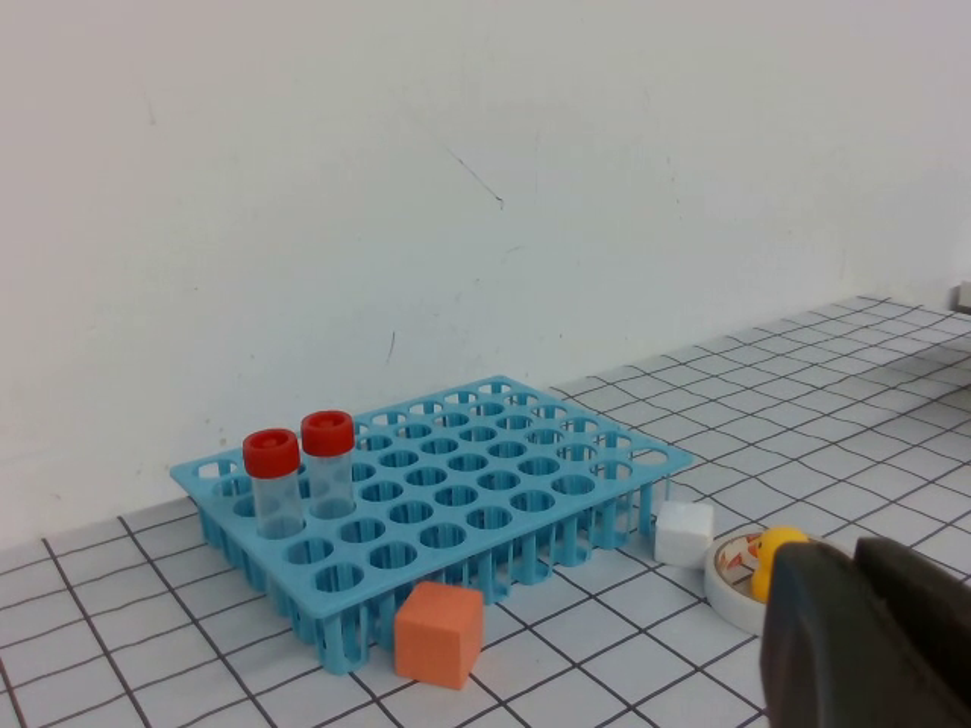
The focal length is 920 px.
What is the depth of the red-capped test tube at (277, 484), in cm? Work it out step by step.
True span ≈ 6.0 cm
Edges: (266, 429), (287, 535)
Span in the image = √((287 − 266)² + (535 − 429)²) = 108 px
Distance from the camera = focal length × true span ÷ span in the image = 920 × 6.0 ÷ 108 = 51.1 cm
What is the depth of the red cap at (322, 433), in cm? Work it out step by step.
True span ≈ 2.9 cm
Edges: (302, 433), (354, 433)
Span in the image = 354 − 302 = 52 px
Distance from the camera = focal length × true span ÷ span in the image = 920 × 2.9 ÷ 52 = 51.3 cm
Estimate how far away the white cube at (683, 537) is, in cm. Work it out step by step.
True span ≈ 4.2 cm
Edges: (681, 565), (687, 502)
Span in the image = √((687 − 681)² + (565 − 502)²) = 63 px
Distance from the camera = focal length × true span ÷ span in the image = 920 × 4.2 ÷ 63 = 61.3 cm
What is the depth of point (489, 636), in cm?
51.9
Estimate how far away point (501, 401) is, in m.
0.748
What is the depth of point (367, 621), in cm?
48.9
